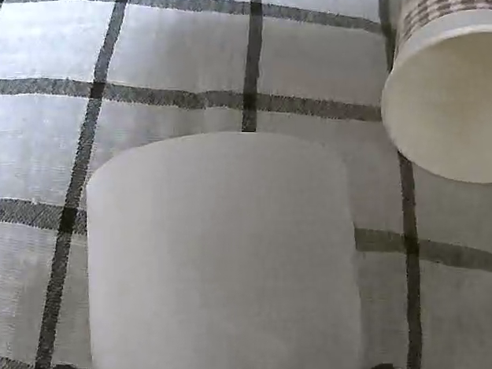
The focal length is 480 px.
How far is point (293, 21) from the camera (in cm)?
19.2
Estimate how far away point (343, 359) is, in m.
0.099
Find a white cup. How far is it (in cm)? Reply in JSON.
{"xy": [227, 343], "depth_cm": 9.0}
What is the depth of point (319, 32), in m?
0.191
